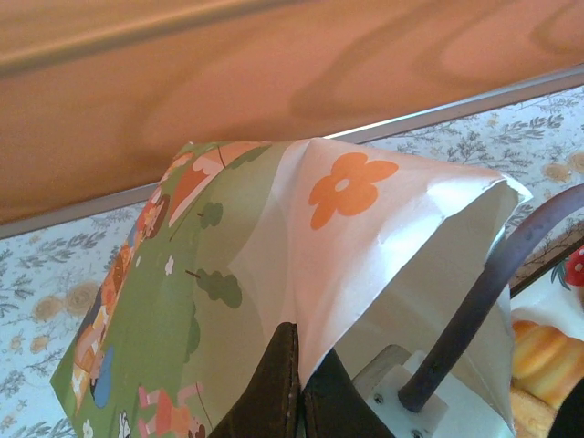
The paper bag @ (346, 228) is at a depth of 10 centimeters.
The distance between the camera and point (64, 64) comes out to 34 centimeters.
The z-distance from the camera to point (26, 238) is 44 centimeters.
Measured from the camera, the closer of point (178, 391) and point (10, 226) is point (178, 391).
From the look of it, point (545, 74) is 52 centimeters from the camera.
